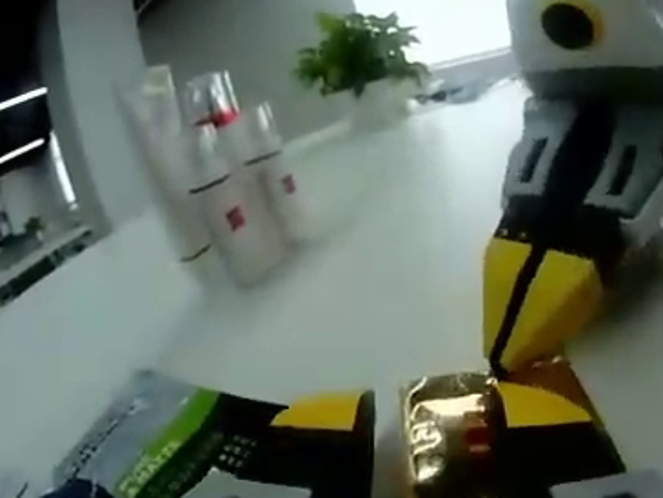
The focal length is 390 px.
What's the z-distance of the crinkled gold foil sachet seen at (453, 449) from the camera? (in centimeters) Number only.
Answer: 10.4
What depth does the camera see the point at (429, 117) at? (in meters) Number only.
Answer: 0.901
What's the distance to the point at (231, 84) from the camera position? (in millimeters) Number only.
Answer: 2908
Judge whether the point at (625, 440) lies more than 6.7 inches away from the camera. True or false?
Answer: false
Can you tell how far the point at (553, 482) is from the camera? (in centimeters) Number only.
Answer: 5.7
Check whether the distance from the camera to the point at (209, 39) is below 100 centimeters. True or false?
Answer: false
